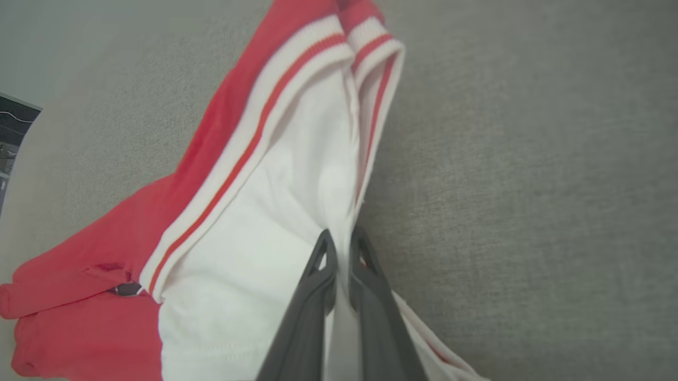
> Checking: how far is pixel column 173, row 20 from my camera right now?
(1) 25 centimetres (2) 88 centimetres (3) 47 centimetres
1
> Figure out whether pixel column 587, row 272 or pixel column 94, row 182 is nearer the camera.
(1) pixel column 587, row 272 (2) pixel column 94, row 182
1
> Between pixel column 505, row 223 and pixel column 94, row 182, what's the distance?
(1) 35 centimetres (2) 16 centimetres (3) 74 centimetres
1
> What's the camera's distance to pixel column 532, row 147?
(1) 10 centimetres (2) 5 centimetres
1
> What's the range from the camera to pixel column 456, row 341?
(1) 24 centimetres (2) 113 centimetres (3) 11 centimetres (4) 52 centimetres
3
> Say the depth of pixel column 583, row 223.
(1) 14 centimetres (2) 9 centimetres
2
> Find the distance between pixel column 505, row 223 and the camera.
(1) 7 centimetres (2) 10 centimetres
2
